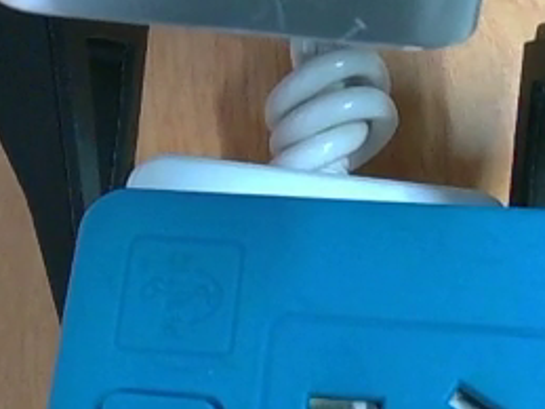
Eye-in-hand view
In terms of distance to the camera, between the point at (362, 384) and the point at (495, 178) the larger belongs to the point at (495, 178).
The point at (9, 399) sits 7.3 inches from the camera.
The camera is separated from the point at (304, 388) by 3.3 inches.
